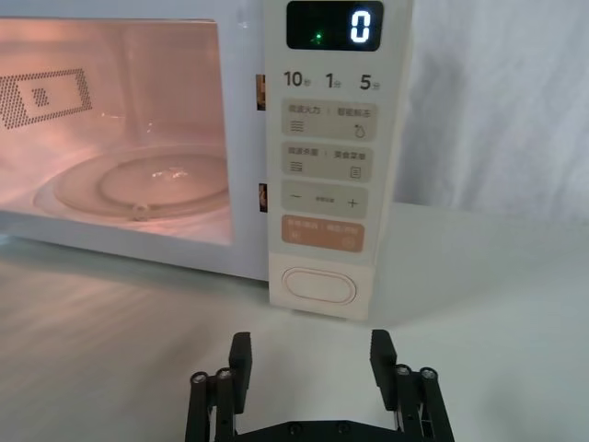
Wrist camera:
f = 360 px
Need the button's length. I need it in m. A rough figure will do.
0.06 m
